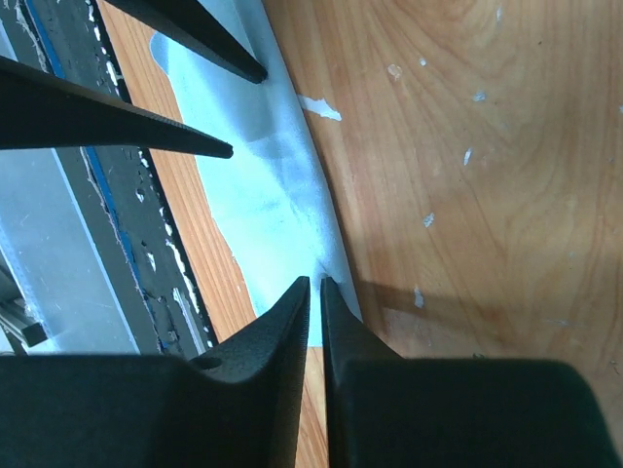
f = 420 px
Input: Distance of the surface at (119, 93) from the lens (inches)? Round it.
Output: Estimated at 8 inches.
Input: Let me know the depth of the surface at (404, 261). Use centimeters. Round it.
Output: The camera is 12 centimeters from the surface at (404, 261).
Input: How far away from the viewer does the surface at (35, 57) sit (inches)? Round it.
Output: 10 inches.
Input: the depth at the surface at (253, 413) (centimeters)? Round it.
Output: About 6 centimeters.
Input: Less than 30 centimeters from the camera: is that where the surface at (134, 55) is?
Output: Yes
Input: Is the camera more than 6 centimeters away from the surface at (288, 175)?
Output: Yes
